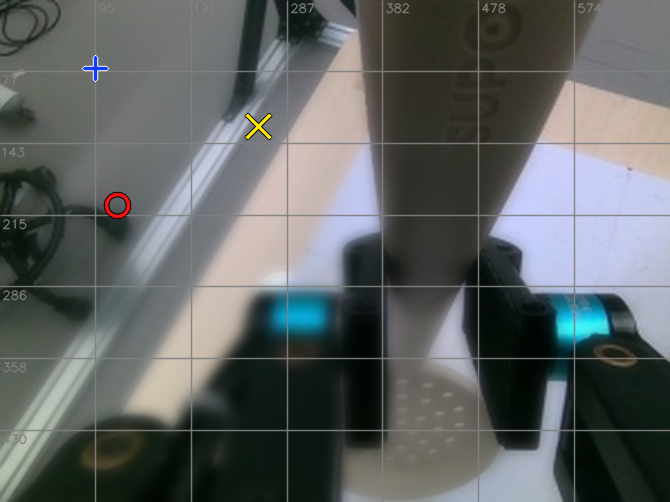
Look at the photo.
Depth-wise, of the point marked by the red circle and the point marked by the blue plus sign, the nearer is the point marked by the red circle.
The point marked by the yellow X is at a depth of 1.35 m.
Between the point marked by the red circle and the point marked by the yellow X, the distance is 0.41 m.
